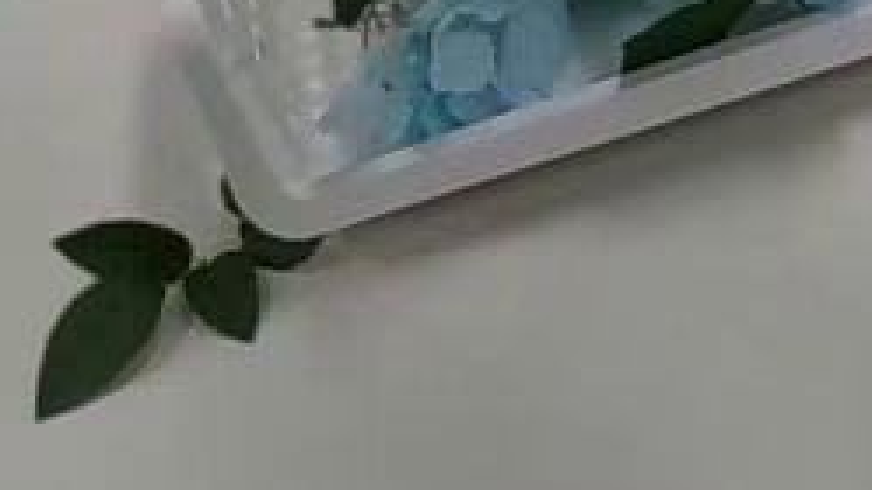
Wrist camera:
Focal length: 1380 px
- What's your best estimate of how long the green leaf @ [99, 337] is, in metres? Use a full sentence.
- The longest visible dimension of the green leaf @ [99, 337] is 0.07 m.
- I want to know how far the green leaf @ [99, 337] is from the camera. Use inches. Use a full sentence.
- The depth of the green leaf @ [99, 337] is 23 in.
